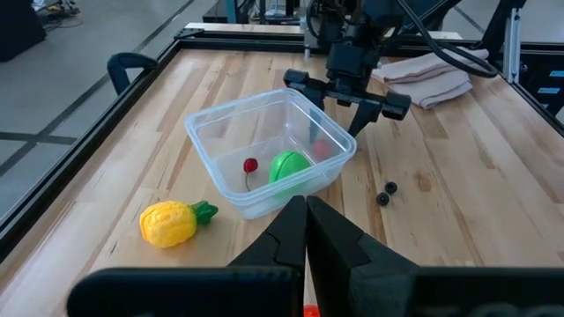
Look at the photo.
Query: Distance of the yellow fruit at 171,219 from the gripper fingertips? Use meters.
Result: 0.223
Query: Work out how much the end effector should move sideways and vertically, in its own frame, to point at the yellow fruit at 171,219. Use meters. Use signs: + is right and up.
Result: -0.125, -0.099
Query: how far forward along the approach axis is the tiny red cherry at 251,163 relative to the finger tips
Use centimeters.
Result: 26.5
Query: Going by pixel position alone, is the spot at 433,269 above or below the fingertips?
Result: Below.
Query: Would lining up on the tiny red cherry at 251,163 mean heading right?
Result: Nope.
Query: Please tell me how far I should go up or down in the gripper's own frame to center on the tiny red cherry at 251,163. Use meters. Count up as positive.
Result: -0.079
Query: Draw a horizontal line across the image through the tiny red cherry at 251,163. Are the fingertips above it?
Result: Nope.
